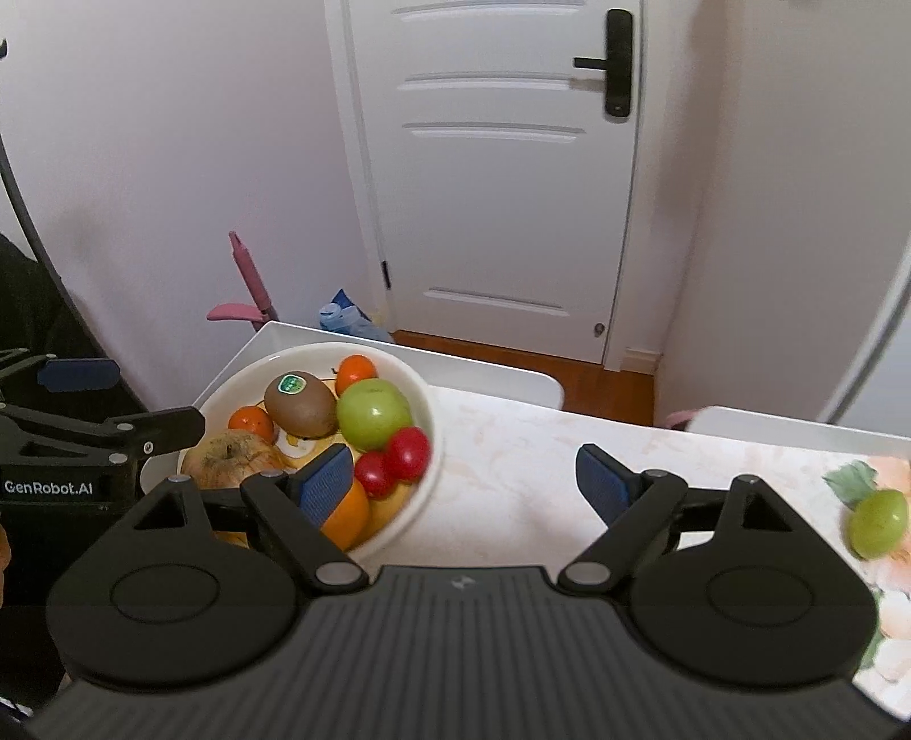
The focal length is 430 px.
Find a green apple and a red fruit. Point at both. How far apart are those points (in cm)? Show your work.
Green apple: at (371, 409), depth ≈ 26.9 cm
Red fruit: at (409, 445), depth ≈ 25.3 cm
Offset across the image ≈ 3.3 cm
Depth offset = 26.9 − 25.3 = 1.6 cm
Distance = √(offset across the image² + depth offset²) = √(3.3² + 1.6²) = 3.7 cm
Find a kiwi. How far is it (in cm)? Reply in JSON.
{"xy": [299, 399], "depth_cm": 29.2}
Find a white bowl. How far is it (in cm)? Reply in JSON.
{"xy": [245, 389], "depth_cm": 32.3}
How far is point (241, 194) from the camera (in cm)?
81.6
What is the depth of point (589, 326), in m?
1.311
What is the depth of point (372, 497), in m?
0.266
